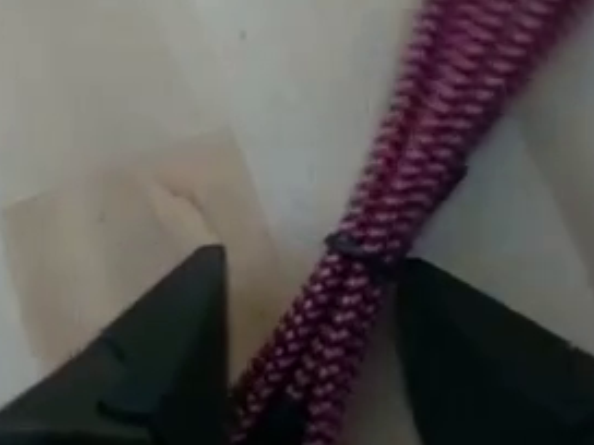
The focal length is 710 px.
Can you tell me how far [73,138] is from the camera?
120 millimetres

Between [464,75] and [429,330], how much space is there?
3.7cm

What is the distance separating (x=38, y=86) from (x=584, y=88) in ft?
0.30

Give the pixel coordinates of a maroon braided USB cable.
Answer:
(466, 49)

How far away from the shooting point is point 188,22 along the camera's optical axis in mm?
122

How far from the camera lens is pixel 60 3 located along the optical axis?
4.86 inches

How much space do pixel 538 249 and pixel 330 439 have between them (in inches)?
1.69

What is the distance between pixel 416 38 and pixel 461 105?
0.01 metres

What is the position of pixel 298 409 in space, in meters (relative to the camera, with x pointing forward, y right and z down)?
(0.099, 0.000, 0.025)

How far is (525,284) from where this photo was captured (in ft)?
0.36

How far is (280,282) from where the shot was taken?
0.377 feet

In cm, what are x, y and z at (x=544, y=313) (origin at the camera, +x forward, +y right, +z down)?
(11.1, 3.7, 1.3)

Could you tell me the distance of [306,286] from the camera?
0.10 metres

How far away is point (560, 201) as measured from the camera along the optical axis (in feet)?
0.37

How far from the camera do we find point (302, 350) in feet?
0.33
